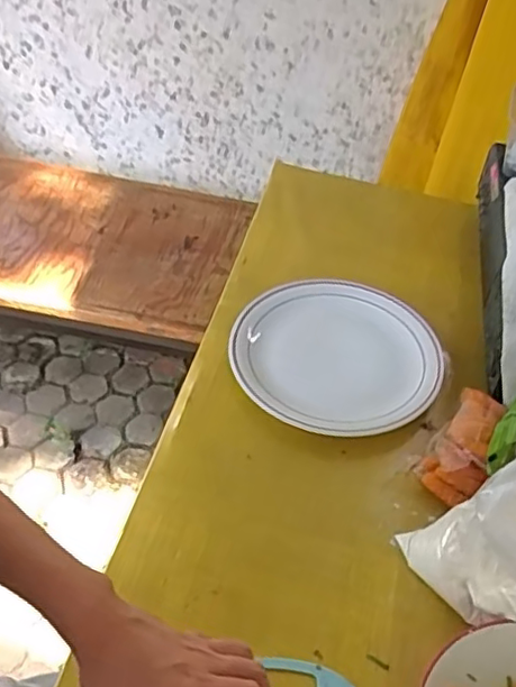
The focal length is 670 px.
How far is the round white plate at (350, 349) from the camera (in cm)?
72.0
